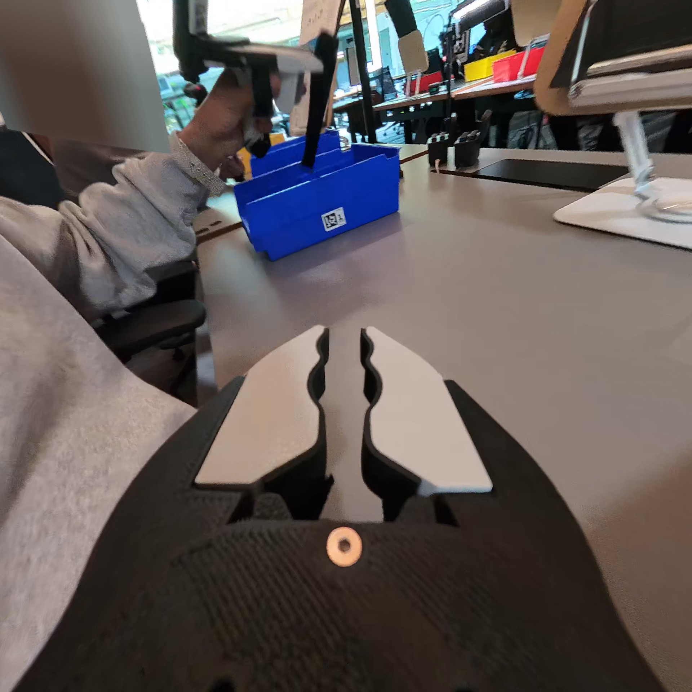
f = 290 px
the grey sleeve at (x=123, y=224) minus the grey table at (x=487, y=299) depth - 86 mm.
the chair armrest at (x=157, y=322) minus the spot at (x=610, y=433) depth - 221 mm.
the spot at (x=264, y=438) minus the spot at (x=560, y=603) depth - 30 mm.
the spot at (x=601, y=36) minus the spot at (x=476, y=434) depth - 208 mm.
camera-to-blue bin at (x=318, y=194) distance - 479 mm.
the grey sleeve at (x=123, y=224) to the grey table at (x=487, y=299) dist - 476 mm.
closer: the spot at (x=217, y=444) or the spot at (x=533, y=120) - The spot at (x=217, y=444).
